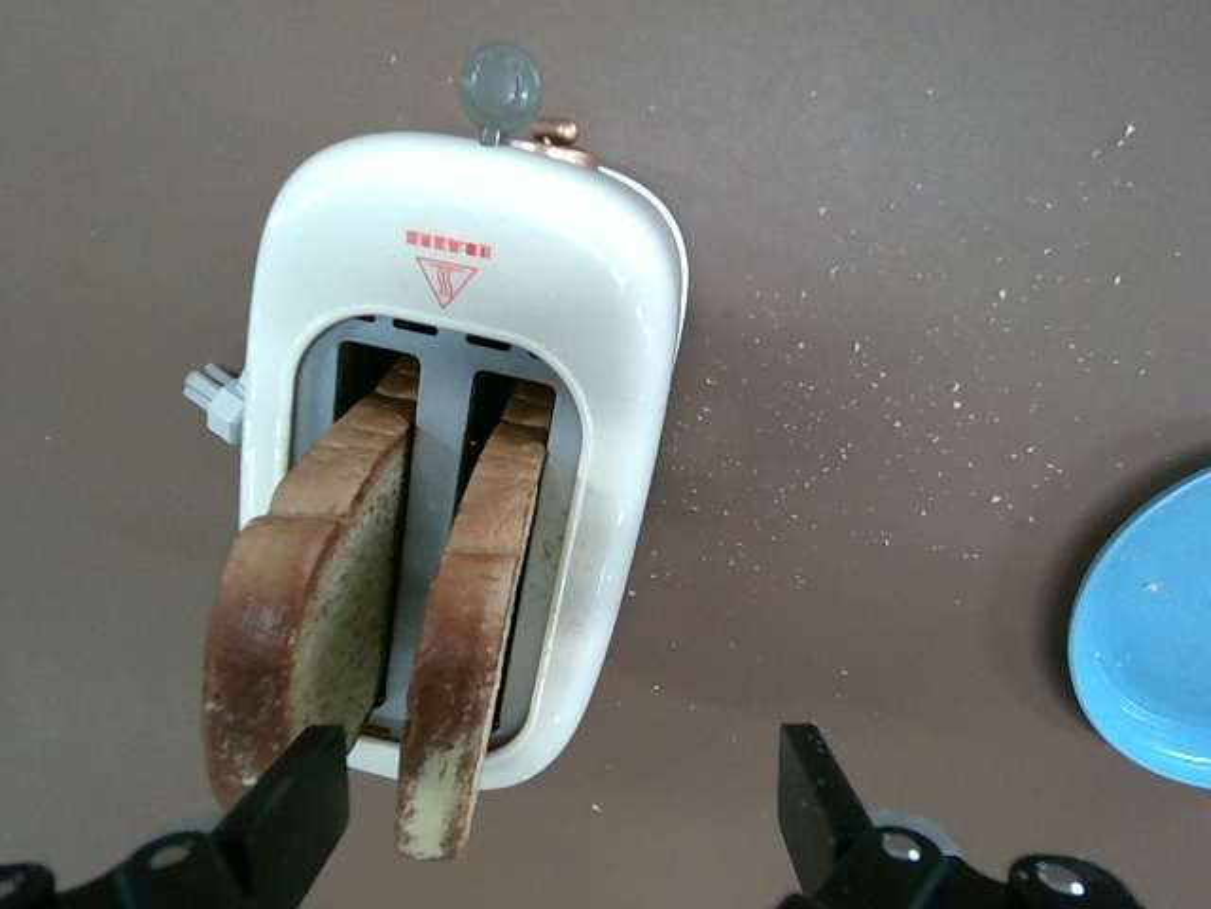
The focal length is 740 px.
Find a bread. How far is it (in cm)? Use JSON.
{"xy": [468, 610], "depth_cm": 16.4}
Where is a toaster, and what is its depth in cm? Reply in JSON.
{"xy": [494, 256], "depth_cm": 19.9}
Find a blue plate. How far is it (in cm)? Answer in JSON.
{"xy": [1141, 620], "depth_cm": 38.4}
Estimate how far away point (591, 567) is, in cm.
23.0
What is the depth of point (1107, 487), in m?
0.370
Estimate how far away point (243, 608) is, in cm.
16.2
